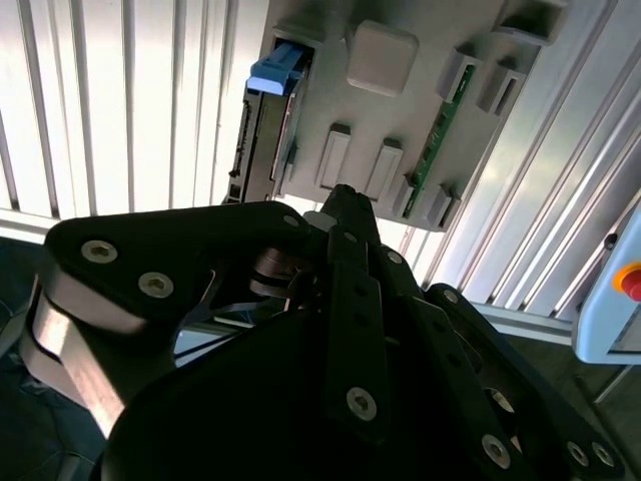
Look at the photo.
Query: In this picture, how far from the camera is point (549, 252) in centimetres? A rough figure will do. Spell it out.
Result: forty-one centimetres
Query: Between point (67, 192) and point (175, 46), how far is it in centimetres? A rough figure will do. Spell it out.
Result: nineteen centimetres
Query: How far is point (586, 59) from where the picture was taken in centimetres? A rough figure will do. Spell it out.
Result: thirty-one centimetres
Query: For my depth test, please say which of point (340, 234) and point (599, 165) is the farther object.
Result: point (599, 165)
